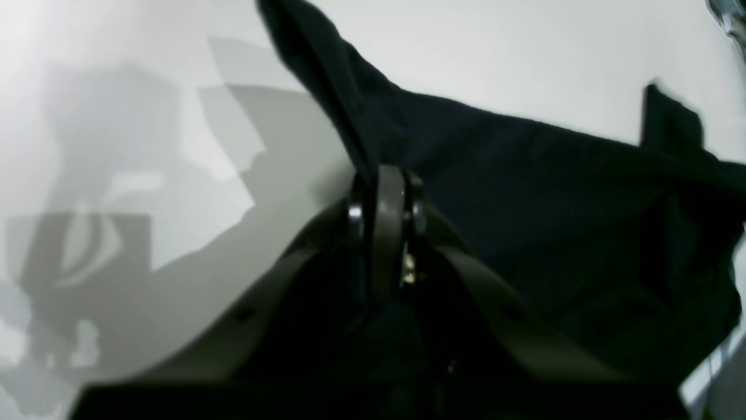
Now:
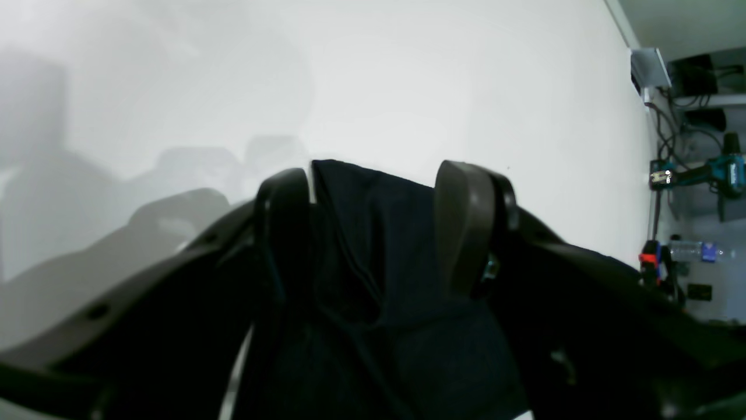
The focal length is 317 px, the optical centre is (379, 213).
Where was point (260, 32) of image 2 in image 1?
[179, 173]
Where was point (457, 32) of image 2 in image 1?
[445, 49]
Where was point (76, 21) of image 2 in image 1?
out of view
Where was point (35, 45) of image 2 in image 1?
out of view
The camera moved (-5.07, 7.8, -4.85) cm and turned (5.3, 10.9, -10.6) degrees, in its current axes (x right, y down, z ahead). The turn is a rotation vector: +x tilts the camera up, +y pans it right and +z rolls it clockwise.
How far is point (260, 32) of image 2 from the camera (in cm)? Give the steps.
Same point in image 1: (179, 173)
Lens distortion: small
With the camera's turn undone = (179, 173) rotated by (-5.3, -10.9, 10.6) degrees = (96, 152)
Parallax in x = 96 − 260 = -164 px
Pixels from centre = 96 − 379 = -283 px
Depth = (focal length × move right − pixels from centre × move ahead) ÷ parallax = (317 × (-5.07) − (-283) × (-4.85)) ÷ (-164) = (-1607.19 − 1372.55) ÷ (-164) = -2979.74 ÷ (-164) = 18.2 cm
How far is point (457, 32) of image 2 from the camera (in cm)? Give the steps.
Same point in image 1: (445, 49)
Lens distortion: small
With the camera's turn undone = (445, 49) rotated by (-5.3, -10.9, 10.6) degrees = (407, 97)
Parallax in y = 97 − 32 = 65 px
Pixels from centre = 97 − 213 = -116 px
Depth = (focal length × move down − pixels from centre × move ahead) ÷ parallax = (317 × 7.8 − (-116) × (-4.85)) ÷ 65 = (2472.6 − 562.6) ÷ 65 = 1910 ÷ 65 = 29.4 cm
